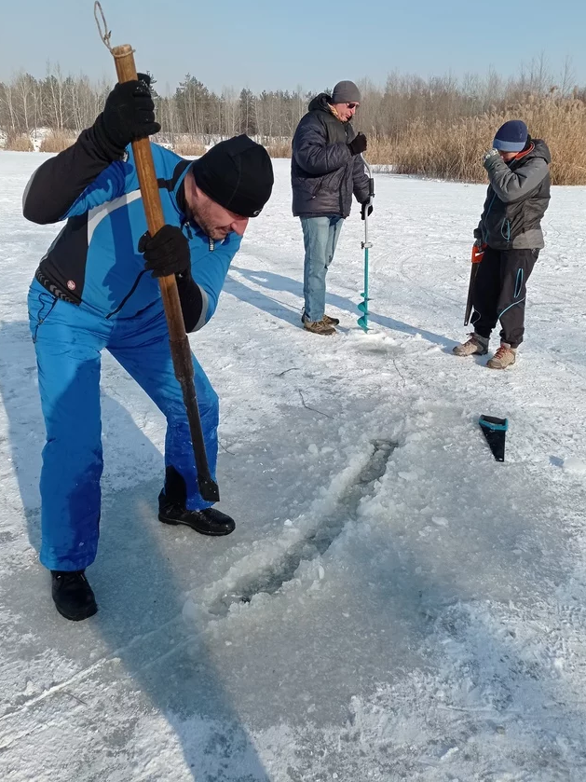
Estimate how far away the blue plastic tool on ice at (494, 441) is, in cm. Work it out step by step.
Edges: (500, 418), (496, 461)
Real size ≈ 25.1 cm
Size in the image = √((500 - 496)² + (461 - 418)²) = 43 px
Focal length ≈ 600 px
Depth = focal length · real size / size in the image = 600 · 25.1 / 43 = 350.2 cm
